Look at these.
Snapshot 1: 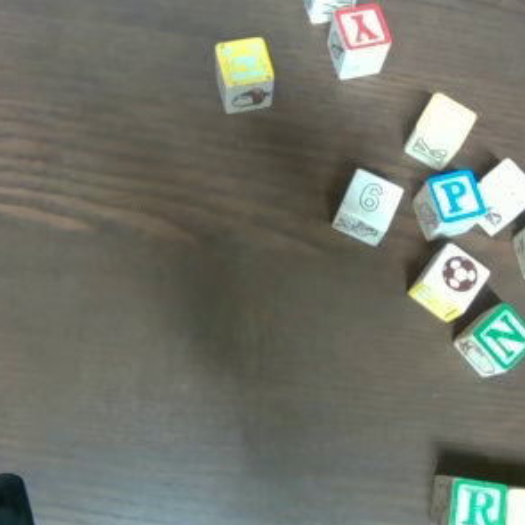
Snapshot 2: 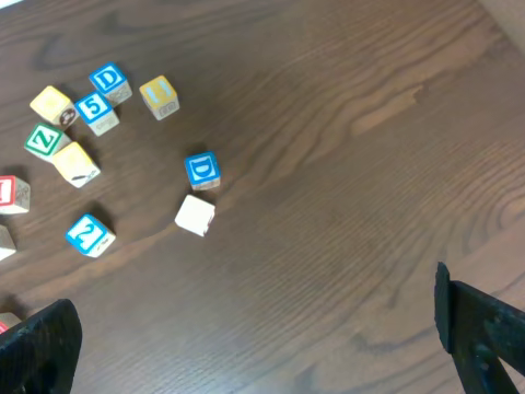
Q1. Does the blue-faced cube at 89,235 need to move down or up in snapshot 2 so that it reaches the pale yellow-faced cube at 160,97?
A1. up

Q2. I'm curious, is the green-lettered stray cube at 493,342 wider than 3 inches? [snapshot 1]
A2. No.

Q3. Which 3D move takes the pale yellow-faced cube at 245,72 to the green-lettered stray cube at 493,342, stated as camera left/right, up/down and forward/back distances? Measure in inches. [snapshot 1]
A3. 5.5 to the right / 6.2 down / 0.7 back

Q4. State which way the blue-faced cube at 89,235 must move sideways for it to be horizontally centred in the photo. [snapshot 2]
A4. right

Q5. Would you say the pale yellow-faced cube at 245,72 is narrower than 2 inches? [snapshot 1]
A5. Yes.

